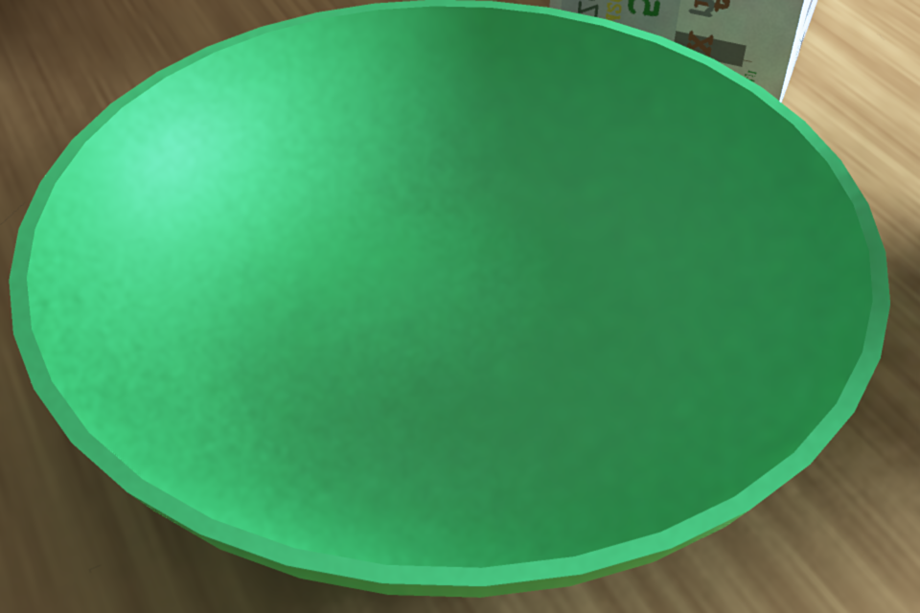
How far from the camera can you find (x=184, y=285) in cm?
24.2

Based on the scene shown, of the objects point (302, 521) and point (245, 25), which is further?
point (245, 25)

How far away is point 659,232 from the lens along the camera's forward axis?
0.846ft

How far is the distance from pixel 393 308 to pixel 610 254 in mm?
51

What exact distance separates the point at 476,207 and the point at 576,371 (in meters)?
0.055

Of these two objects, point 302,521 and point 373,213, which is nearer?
point 302,521

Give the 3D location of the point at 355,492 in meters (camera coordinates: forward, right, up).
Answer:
(0.213, -0.019, -0.034)

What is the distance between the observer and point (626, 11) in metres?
0.301

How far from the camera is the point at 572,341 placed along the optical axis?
24.2 centimetres

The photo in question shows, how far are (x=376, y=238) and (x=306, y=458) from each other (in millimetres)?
64

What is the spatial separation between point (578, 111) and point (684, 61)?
0.028 metres

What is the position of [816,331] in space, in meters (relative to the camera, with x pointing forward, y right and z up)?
(0.216, 0.066, -0.005)

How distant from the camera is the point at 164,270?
9.47 inches

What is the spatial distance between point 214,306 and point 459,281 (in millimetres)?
53

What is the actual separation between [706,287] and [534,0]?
141 millimetres

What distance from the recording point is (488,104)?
278 mm

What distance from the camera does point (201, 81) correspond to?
0.842 ft

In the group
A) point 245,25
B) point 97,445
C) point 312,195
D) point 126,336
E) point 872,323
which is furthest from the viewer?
point 245,25

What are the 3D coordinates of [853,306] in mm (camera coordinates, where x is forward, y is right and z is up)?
(209, 71, 0)

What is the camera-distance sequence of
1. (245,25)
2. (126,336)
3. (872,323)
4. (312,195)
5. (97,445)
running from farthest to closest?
(245,25) > (312,195) > (126,336) > (872,323) > (97,445)

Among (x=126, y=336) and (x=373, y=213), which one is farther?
(x=373, y=213)

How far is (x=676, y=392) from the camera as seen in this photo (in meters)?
0.229

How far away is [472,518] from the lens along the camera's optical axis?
0.682 ft
